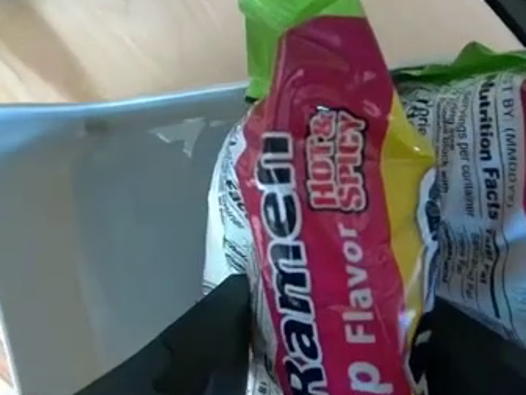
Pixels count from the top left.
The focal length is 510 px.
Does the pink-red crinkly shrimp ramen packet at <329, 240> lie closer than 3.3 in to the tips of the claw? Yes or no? yes
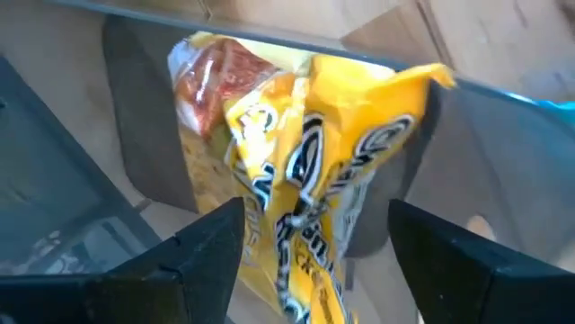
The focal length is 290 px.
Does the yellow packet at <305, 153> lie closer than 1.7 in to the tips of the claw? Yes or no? yes
